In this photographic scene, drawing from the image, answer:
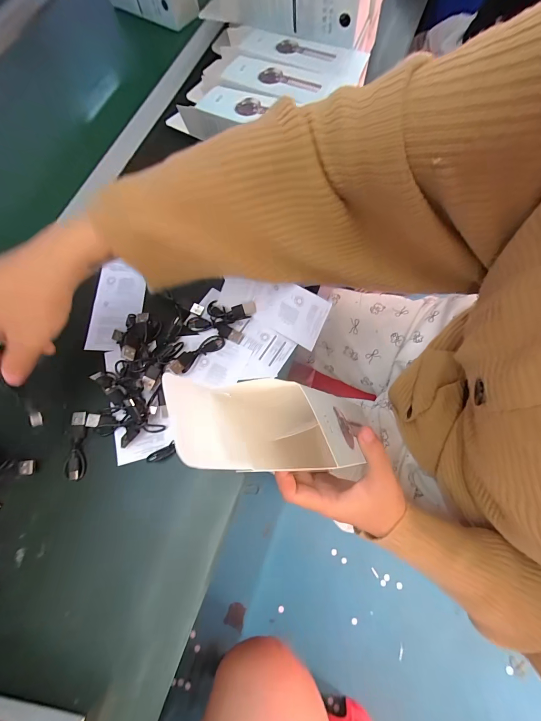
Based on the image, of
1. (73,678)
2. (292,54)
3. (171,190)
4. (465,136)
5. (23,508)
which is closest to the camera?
(465,136)

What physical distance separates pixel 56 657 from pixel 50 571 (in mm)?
63

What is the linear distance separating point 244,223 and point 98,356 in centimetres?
21.4

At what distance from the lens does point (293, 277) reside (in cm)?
29.6

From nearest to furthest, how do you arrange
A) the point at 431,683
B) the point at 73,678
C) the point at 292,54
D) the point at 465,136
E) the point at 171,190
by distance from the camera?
the point at 465,136, the point at 171,190, the point at 73,678, the point at 292,54, the point at 431,683

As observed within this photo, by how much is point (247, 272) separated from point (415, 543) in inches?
11.14

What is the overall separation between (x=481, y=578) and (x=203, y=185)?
39.0 centimetres

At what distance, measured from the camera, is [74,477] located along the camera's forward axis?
0.952 feet

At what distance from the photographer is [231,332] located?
1.096 feet

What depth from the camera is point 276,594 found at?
2.935 ft

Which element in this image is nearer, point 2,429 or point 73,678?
point 73,678

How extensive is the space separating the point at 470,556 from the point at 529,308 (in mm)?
215

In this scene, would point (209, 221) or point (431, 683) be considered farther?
point (431, 683)

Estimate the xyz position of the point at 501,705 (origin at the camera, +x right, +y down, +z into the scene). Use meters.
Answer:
(0.597, 0.892, 0.799)

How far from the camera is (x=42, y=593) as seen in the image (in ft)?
0.87

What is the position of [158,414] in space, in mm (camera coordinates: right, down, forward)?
(-112, 54, 309)

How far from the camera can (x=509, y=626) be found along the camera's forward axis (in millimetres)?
260

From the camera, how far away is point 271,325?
339mm

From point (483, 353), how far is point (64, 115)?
3.419 ft

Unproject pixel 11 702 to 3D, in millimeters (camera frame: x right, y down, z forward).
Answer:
(-199, 262, 238)

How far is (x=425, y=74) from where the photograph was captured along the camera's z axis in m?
0.19

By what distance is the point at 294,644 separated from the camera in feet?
2.69

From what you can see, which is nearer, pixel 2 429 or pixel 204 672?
pixel 2 429
